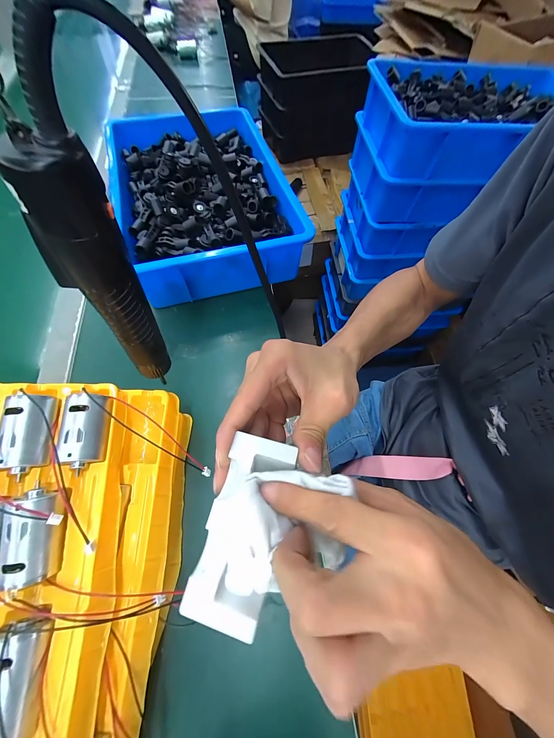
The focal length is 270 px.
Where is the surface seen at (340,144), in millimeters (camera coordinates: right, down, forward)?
(254, -907, 1070)

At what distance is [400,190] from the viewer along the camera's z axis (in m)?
0.502

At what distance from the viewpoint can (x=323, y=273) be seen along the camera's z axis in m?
1.129

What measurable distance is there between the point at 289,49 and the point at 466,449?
136.6 cm

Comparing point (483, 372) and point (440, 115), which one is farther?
point (440, 115)

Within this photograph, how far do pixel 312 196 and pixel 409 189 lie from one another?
57.8cm

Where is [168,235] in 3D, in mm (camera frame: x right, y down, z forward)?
(-157, -194, 385)

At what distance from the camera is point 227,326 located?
1.358ft

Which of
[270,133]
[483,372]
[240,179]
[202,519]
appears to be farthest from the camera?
[270,133]

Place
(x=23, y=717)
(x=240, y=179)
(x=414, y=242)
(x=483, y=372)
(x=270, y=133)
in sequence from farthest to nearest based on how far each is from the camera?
1. (x=270, y=133)
2. (x=414, y=242)
3. (x=240, y=179)
4. (x=483, y=372)
5. (x=23, y=717)

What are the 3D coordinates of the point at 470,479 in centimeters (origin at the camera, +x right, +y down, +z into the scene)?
(23.8, 13.6, 32.6)

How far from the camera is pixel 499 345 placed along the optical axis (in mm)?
243

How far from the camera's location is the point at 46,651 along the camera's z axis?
184mm

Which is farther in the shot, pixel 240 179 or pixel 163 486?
pixel 240 179

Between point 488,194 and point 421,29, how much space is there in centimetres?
117.6

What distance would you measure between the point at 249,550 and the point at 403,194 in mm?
627

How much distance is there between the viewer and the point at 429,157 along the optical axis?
0.453 m

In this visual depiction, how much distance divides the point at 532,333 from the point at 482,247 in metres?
0.090

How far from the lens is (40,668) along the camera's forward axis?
17.9 centimetres

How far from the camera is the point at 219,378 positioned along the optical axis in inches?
14.53

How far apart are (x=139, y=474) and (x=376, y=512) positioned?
0.739ft

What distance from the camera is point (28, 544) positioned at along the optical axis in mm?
188
